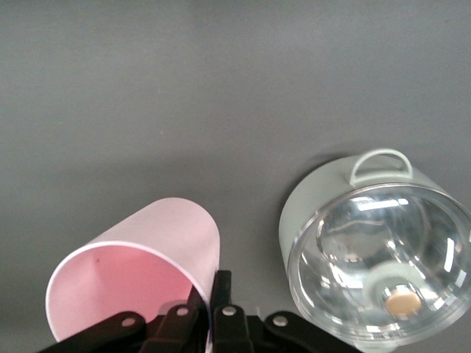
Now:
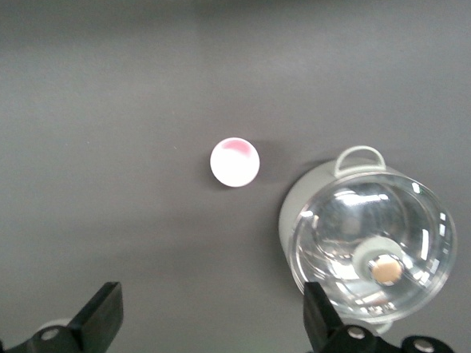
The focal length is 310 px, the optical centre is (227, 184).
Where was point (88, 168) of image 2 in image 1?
[62, 153]
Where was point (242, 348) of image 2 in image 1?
hidden
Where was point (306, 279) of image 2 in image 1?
[306, 298]
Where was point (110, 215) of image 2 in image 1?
[90, 205]
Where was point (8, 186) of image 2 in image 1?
out of view
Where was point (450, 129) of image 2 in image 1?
out of view
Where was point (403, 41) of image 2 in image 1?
[452, 7]
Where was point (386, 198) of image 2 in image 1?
[407, 204]
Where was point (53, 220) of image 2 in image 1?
[27, 208]
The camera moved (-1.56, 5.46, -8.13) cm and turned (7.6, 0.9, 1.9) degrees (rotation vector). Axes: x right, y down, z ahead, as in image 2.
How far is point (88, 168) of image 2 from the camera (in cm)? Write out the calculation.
Same point in image 1: (62, 153)
Lens distortion: small
With the camera's turn undone = (62, 153) rotated by (-7.6, -0.9, -1.9) degrees = (56, 200)
Parallax in x = 56 - 88 = -32 px
Pixels from centre = 56 - 227 = -171 px
Depth = (focal length * move right - pixels from centre * move ahead) / parallax = (310 * (-1.56) - (-171) * (-8.13)) / (-32) = (-483.6 - 1390.23) / (-32) = -1873.83 / (-32) = 58.6 cm
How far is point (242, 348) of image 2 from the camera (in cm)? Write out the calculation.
Same point in image 1: hidden, so can't triangulate
Depth by eye ≈ 65.7 cm
